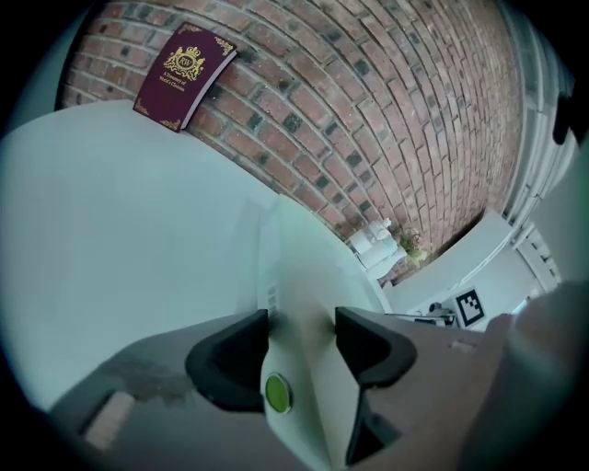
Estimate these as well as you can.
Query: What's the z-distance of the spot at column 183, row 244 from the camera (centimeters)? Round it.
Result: 12
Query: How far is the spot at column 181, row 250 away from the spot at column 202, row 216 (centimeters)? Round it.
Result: 6
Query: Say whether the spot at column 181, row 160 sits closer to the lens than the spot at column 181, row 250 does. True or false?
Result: False
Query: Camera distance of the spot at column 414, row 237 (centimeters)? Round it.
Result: 47
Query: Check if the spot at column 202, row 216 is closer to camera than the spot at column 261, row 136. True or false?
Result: True
